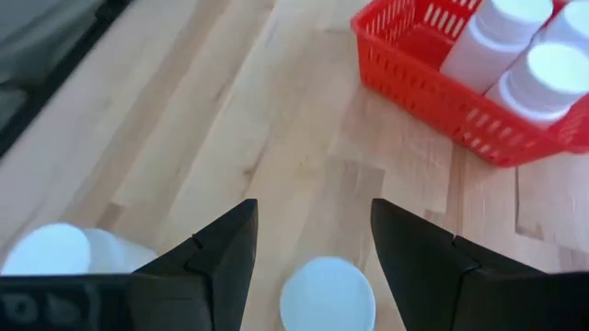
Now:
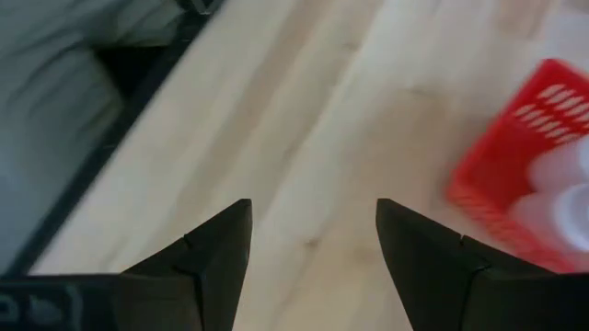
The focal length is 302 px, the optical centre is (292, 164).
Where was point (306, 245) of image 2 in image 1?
[246, 172]
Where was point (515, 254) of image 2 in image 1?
[446, 141]
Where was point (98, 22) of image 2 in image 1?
[31, 59]
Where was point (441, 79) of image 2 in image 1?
[349, 19]
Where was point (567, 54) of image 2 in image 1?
out of view
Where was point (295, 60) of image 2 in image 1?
[216, 23]
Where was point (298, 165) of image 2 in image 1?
[228, 104]
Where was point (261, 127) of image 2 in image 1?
[189, 79]
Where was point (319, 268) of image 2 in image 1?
[261, 189]
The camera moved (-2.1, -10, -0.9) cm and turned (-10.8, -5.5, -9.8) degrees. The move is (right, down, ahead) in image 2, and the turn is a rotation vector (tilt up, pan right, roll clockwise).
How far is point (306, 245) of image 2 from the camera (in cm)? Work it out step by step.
Match in image 1: (246, 172)
Lens distortion: small
Corrected for the turn = (246, 172) rotated by (10.8, 5.5, 9.8) degrees = (279, 110)
Shift in y = 110 - 245 = -135 px
Pixels from centre = 110 - 164 = -54 px
Depth = (focal length * move down - pixels from centre * move ahead) / shift = (302 * (-10) - (-54) * (-0.9)) / (-135) = (-3020 - 48.6) / (-135) = -3068.6 / (-135) = 22.7 cm
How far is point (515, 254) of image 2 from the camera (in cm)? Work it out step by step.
Match in image 1: (446, 141)
Lens distortion: small
Corrected for the turn = (446, 141) rotated by (10.8, 5.5, 9.8) degrees = (496, 111)
Shift in y = 111 - 254 = -143 px
Pixels from centre = 111 - 164 = -53 px
Depth = (focal length * move down - pixels from centre * move ahead) / shift = (302 * (-10) - (-53) * (-0.9)) / (-143) = (-3020 - 47.7) / (-143) = -3067.7 / (-143) = 21.5 cm
